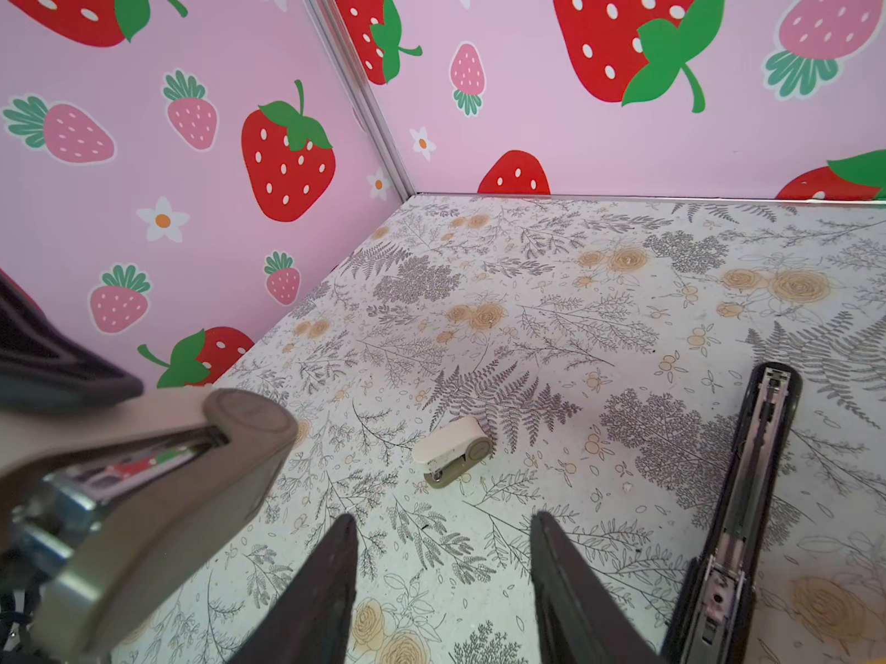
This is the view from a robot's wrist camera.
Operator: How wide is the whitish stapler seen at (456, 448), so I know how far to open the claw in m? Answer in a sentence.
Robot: I'd estimate 0.055 m.
